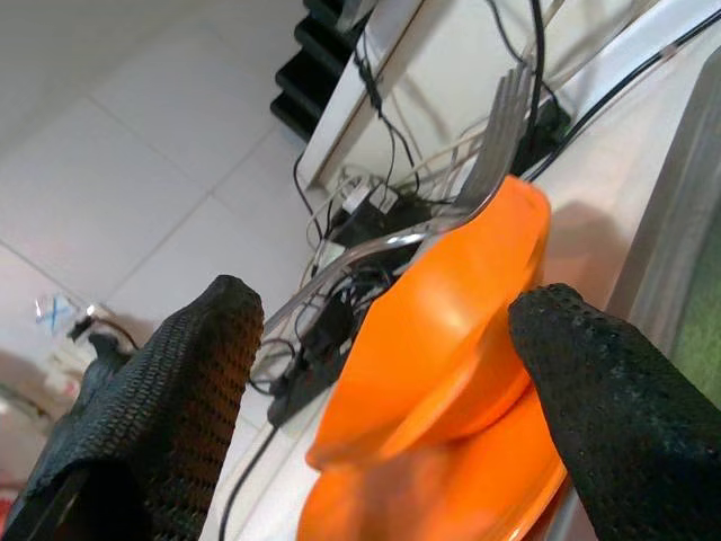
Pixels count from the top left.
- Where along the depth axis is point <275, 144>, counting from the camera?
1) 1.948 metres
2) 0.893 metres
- 2) 0.893 metres
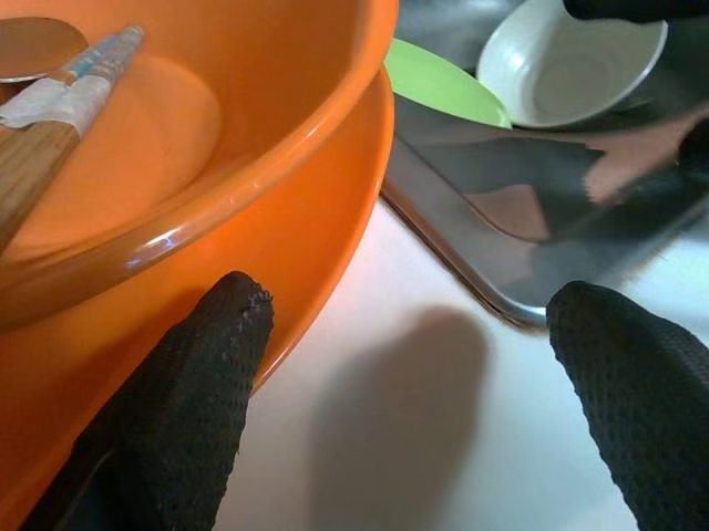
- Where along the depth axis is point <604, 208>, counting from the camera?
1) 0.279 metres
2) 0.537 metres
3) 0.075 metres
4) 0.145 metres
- 4) 0.145 metres
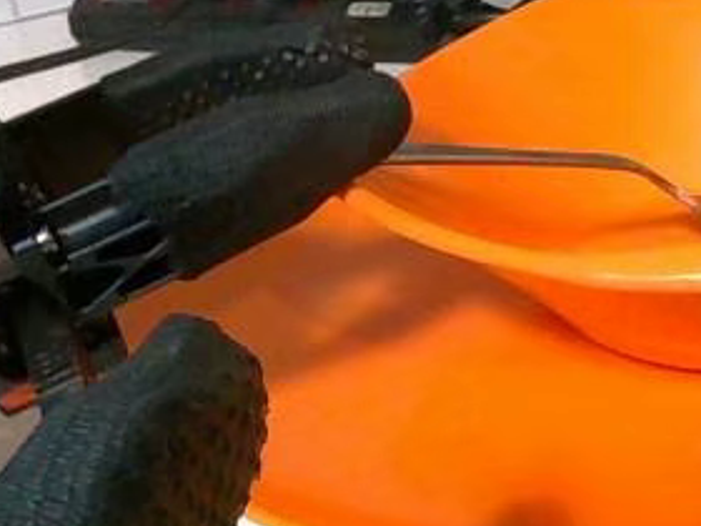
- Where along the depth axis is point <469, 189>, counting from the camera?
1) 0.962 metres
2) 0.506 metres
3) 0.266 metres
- 3) 0.266 metres
